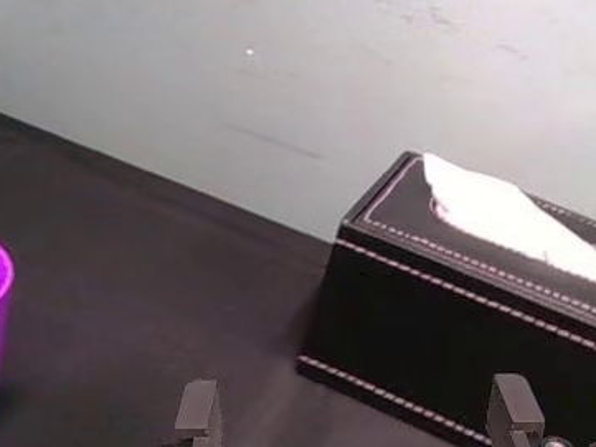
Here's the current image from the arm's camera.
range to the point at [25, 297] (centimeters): 35
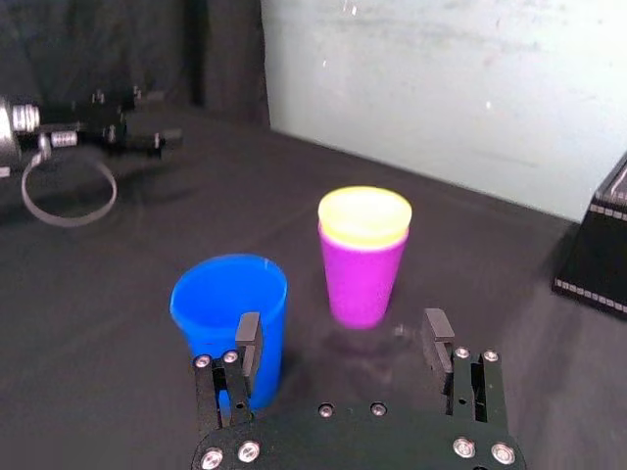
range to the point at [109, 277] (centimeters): 35
